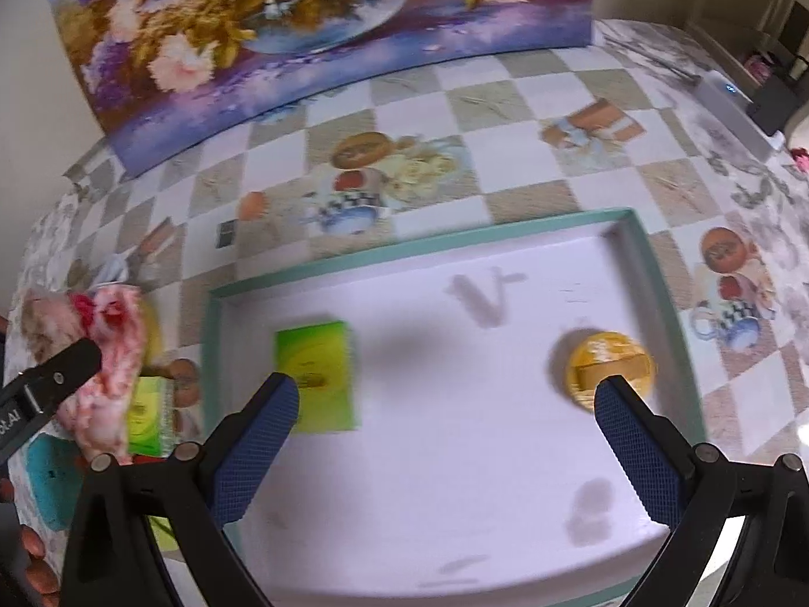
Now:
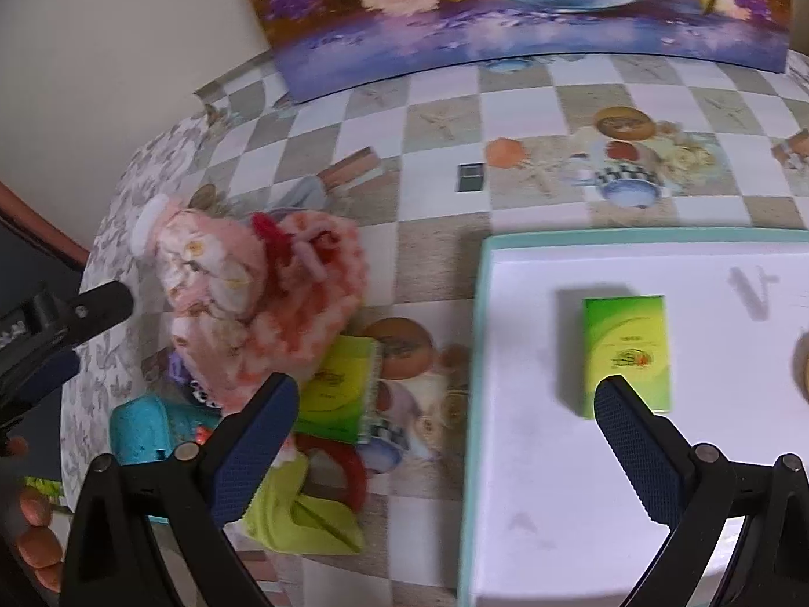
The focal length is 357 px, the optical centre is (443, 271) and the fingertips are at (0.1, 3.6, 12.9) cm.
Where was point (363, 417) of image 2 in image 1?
[161, 437]
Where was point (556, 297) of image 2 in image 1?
[269, 330]
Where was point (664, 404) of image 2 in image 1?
[346, 422]
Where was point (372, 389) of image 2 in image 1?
[167, 415]
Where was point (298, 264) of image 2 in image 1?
[96, 330]
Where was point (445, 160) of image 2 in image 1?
[213, 220]
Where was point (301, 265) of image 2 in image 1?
[98, 331]
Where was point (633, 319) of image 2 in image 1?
[310, 346]
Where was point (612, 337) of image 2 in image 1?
[292, 363]
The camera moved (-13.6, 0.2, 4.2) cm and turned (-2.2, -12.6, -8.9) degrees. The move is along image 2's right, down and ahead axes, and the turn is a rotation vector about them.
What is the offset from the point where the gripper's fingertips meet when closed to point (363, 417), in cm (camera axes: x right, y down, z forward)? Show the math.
Match in image 1: (161, 437)
Lens distortion: too large to triangulate
Estimated depth ≈ 18.8 cm
Right of the camera ≈ -4.6 cm
Down from the camera ≈ 8.3 cm
From the fingertips = (right, down, depth) − fingertips = (-4.6, 8.3, 18.8) − (0.1, 3.6, 12.9) = (-4.7, 4.7, 5.9) cm
Is that point where the fingertips would close? no
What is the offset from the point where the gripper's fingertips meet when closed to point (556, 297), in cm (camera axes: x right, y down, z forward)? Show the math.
Match in image 1: (269, 330)
Lens distortion: too large to triangulate
Estimated depth ≈ 20.3 cm
Right of the camera ≈ 6.7 cm
Down from the camera ≈ 1.5 cm
From the fingertips = (right, down, depth) − fingertips = (6.7, 1.5, 20.3) − (0.1, 3.6, 12.9) = (6.6, -2.1, 7.4) cm
Is that point where the fingertips would close? no
